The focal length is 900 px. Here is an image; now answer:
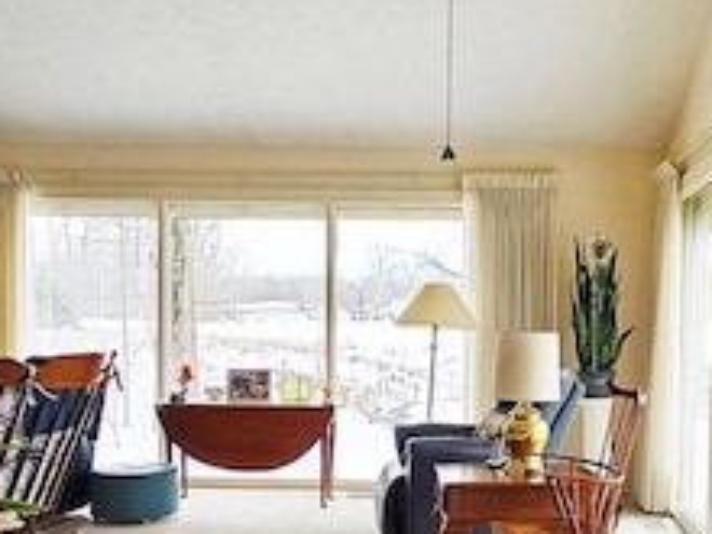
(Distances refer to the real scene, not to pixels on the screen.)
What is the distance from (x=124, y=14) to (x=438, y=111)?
1.87 m

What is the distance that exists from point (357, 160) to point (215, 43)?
1.28 meters

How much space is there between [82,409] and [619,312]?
157 inches

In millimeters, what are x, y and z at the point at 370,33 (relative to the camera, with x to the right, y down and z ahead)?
(96, -1251, 5028)

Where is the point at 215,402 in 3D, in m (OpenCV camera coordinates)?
(-0.86, 0.85, 5.58)

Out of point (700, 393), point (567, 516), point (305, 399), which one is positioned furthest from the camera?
point (305, 399)

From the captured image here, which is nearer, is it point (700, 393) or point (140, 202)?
point (700, 393)

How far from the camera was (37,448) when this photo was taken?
8.16 ft

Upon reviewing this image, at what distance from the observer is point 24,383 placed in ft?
7.06

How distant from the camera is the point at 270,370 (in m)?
5.98

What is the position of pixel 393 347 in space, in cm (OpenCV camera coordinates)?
(27, 56, 607)

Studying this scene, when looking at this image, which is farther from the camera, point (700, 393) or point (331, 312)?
point (331, 312)

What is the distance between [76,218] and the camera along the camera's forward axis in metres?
6.30

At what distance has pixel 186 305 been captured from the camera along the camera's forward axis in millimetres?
6189

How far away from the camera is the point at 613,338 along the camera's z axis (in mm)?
5394

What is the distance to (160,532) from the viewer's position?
4900 mm

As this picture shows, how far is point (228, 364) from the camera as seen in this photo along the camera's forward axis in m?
6.15

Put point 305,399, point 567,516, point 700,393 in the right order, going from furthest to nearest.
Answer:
point 305,399
point 700,393
point 567,516

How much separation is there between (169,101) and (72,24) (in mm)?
780

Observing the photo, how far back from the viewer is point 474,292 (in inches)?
227

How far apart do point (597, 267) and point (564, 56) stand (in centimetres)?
135

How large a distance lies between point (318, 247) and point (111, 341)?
1550 millimetres
